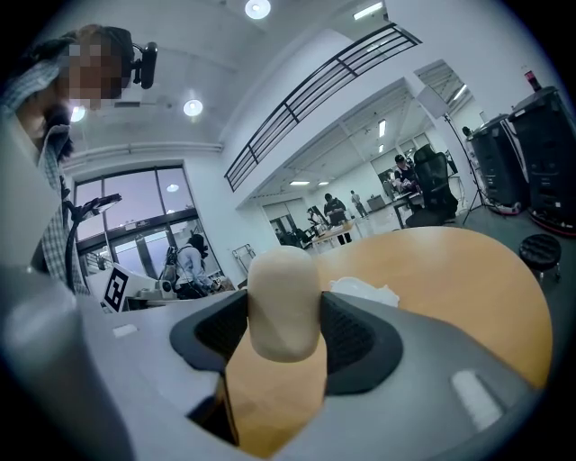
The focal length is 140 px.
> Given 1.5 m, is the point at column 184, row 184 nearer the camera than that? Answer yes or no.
no
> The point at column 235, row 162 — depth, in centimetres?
366.5 cm
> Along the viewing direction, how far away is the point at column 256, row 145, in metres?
3.192 m
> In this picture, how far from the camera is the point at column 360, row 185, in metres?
5.052 m
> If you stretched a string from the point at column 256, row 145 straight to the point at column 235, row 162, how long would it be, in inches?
35.8 in
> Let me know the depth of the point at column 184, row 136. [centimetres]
301.7 cm
